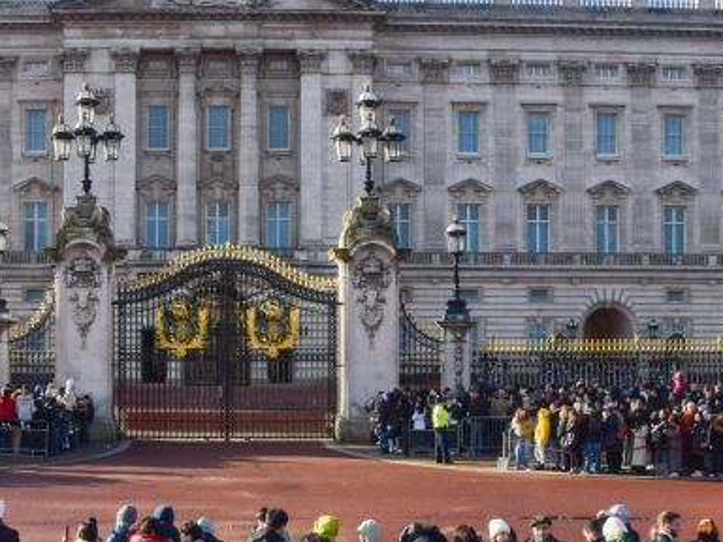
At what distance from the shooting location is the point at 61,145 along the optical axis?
102ft

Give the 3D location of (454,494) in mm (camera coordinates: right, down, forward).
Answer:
(1517, 3668, 23069)

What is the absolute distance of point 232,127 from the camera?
2291 inches

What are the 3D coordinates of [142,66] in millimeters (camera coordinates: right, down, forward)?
(-9127, -8523, 57517)

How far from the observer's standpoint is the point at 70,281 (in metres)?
30.1

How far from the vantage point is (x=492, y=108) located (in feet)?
199

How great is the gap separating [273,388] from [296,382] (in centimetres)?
106

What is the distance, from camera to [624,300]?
60794 millimetres

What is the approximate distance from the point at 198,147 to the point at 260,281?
27288mm

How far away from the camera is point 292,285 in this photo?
30985 mm

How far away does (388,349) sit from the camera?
30525 millimetres

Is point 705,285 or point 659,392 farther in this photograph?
point 705,285

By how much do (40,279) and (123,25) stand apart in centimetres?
1111

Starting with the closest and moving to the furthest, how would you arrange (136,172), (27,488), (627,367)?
(27,488) → (627,367) → (136,172)

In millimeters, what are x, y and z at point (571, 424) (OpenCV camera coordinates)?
(3965, 2927, 26999)

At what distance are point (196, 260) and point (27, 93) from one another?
30.0 metres

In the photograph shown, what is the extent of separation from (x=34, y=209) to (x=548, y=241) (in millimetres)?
22063

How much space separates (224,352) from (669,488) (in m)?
10.5

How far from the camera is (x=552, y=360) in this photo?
37.7 metres

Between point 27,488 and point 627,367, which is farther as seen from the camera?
point 627,367

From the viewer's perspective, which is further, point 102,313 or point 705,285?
point 705,285

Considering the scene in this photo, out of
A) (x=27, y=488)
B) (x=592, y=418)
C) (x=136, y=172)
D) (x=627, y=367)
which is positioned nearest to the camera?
(x=27, y=488)

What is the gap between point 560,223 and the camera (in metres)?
60.9
